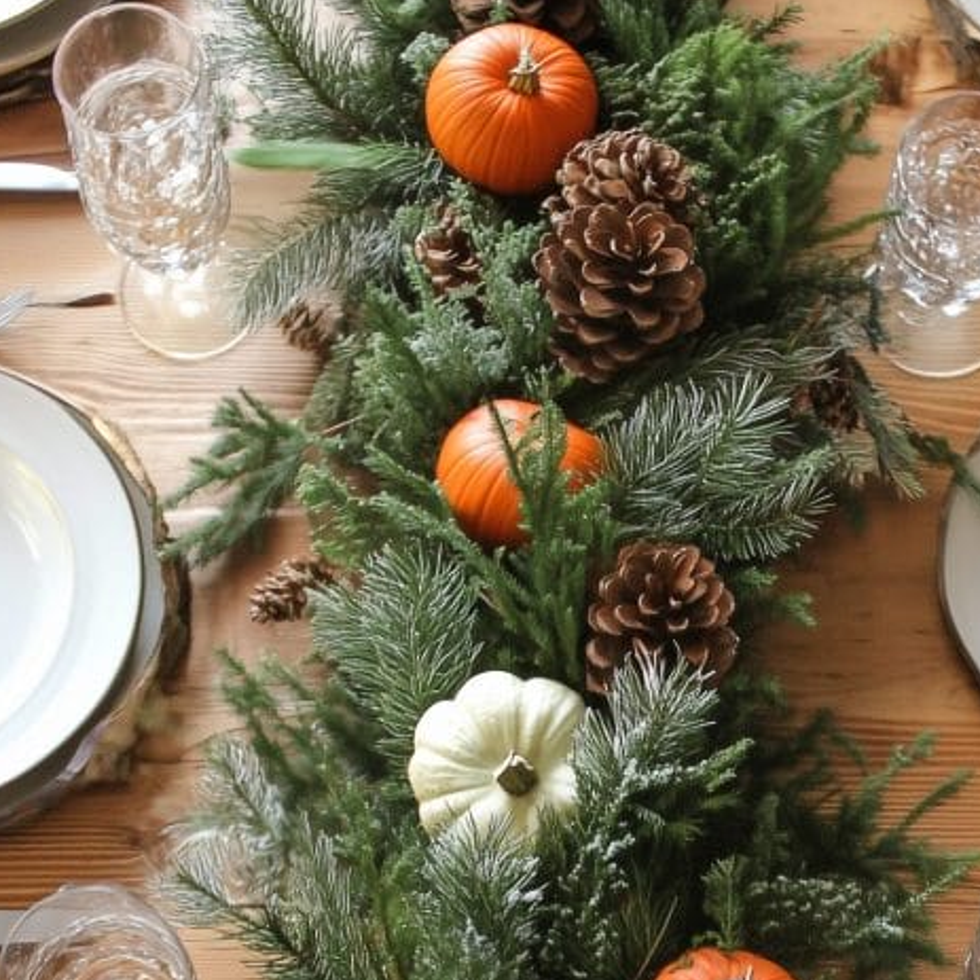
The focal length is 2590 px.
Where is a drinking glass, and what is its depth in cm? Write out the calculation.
Pixel: (153, 174)
Edges: (113, 9), (195, 356)
Apparent span = sqrt((195 - 113)**2 + (356 - 9)**2) = 357 px
Actual span ~ 19.0 cm
Distance = focal length * actual span / apparent span = 2590 * 19.0 / 357 = 137.8 cm
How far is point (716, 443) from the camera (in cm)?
121.9
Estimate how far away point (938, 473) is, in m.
1.390
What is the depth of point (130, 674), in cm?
132.3
